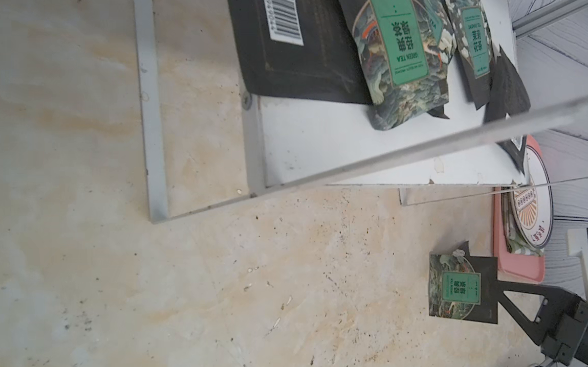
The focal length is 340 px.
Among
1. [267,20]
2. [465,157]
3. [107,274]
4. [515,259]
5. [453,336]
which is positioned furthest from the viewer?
[515,259]

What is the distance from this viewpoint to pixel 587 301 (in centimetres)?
30.7

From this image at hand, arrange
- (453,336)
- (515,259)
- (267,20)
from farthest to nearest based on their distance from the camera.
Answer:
(515,259), (453,336), (267,20)

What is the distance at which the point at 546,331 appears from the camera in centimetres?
32.3

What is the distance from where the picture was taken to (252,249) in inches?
12.26

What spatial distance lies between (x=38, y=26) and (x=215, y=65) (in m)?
0.108

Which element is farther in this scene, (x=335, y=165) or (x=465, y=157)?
(x=465, y=157)

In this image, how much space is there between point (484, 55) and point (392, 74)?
0.137 meters

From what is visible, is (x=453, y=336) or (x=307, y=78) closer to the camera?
(x=307, y=78)

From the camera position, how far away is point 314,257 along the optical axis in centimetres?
34.3

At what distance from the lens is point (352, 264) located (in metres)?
0.369

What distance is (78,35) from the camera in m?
0.269

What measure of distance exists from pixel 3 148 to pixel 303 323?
241mm

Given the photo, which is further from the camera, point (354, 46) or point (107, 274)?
point (107, 274)

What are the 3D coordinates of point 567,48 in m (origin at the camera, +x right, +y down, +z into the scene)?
(0.607, -0.285, 0.668)

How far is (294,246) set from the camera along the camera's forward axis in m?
0.334

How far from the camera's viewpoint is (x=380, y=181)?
0.599 feet

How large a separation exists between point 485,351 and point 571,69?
1.975ft

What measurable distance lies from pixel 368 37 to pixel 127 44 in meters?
0.190

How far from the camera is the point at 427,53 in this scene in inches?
7.89

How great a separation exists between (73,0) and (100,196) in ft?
0.407

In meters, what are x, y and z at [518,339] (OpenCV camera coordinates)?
(0.416, 0.273, 0.560)

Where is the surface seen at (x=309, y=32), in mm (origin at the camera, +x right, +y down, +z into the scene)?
(8, -63, 160)
